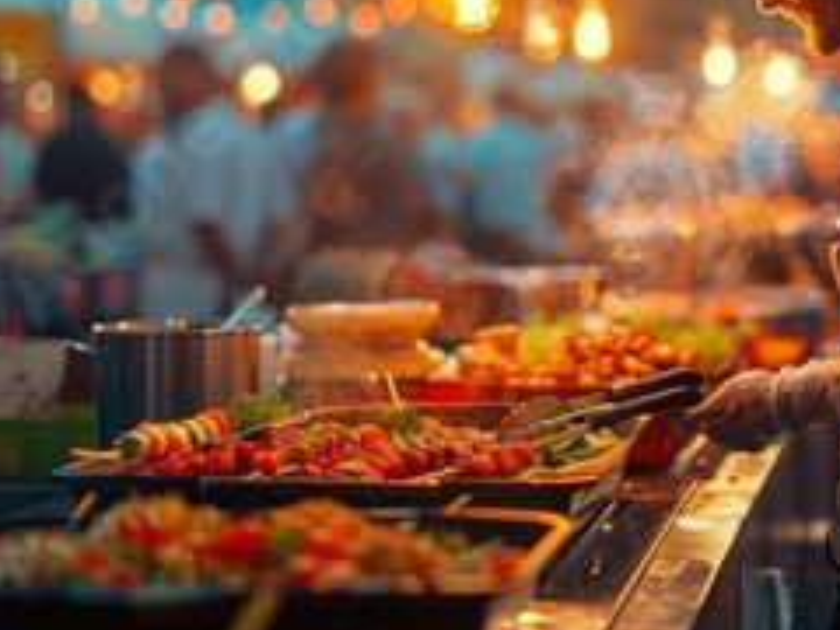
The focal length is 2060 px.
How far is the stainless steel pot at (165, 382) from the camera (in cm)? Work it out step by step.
Opposite edges: (95, 386), (260, 341)
Actual size ≈ 35.2 cm
Size in pixels = √((260 − 95)² + (386 − 341)²) = 171 px
Depth = focal length × actual size / size in pixels = 2060 × 35.2 / 171 = 424.0 cm
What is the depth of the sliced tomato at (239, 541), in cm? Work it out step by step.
Opposite edges: (211, 542), (268, 542)
Actual size ≈ 7.0 cm
Size in pixels = 268 − 211 = 57 px
Depth = focal length × actual size / size in pixels = 2060 × 7.0 / 57 = 253.0 cm
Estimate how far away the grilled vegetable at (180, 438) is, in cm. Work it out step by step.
Opposite edges: (117, 447), (230, 425)
Actual size ≈ 20.5 cm
Size in pixels = √((230 − 117)² + (447 − 425)²) = 115 px
Depth = focal length × actual size / size in pixels = 2060 × 20.5 / 115 = 367.2 cm
